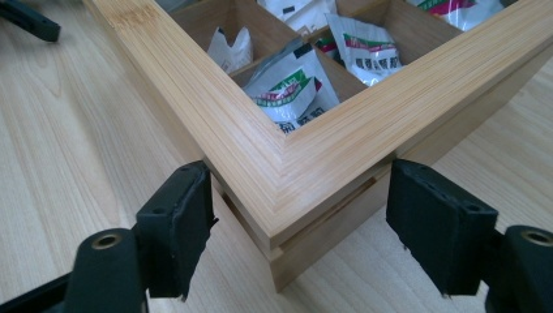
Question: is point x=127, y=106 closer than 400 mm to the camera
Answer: yep

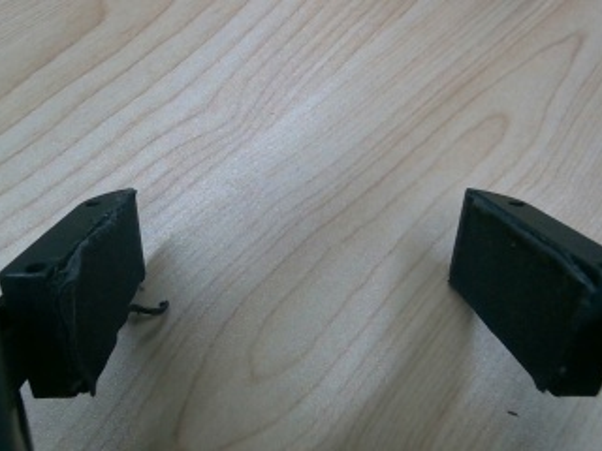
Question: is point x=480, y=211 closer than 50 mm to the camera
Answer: nope

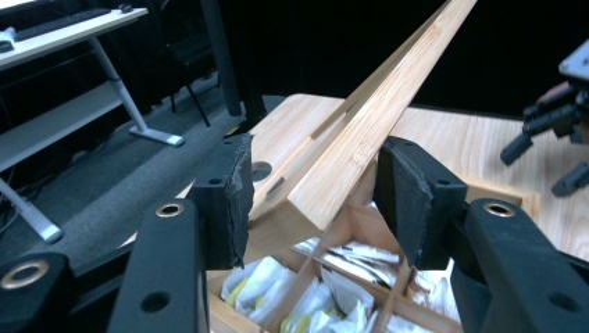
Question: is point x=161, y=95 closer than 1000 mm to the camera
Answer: nope

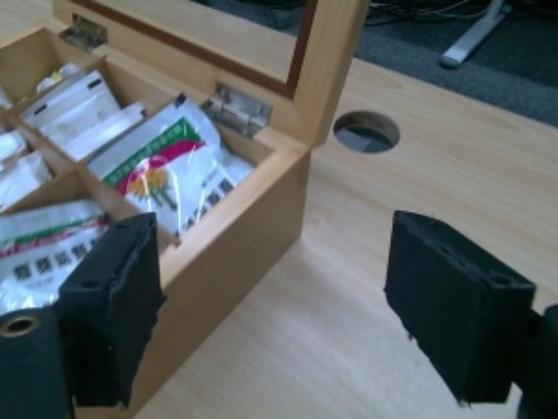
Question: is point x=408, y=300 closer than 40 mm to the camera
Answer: nope

